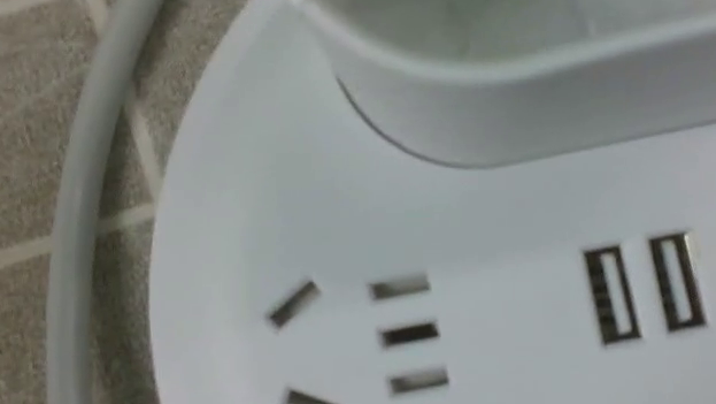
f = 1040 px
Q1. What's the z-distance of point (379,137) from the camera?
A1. ~0.139m

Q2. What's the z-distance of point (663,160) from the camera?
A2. ~0.135m

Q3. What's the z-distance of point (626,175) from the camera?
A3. ~0.136m

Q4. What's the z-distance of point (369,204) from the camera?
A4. ~0.138m

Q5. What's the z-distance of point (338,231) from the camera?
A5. ~0.138m

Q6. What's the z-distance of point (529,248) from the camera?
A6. ~0.136m

